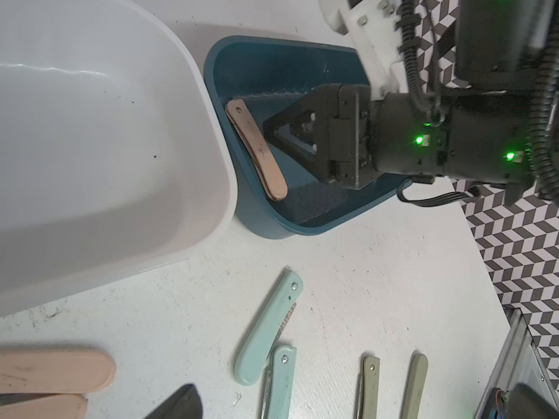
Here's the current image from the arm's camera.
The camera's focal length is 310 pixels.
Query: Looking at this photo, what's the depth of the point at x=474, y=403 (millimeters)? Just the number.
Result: 408
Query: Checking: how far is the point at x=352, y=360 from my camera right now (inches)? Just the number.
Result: 12.6
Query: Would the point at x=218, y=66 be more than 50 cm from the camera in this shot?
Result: No
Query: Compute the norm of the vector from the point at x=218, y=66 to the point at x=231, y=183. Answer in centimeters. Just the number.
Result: 10.5
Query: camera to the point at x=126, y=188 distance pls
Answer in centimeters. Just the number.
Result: 25.6
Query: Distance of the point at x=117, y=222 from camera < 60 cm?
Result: Yes
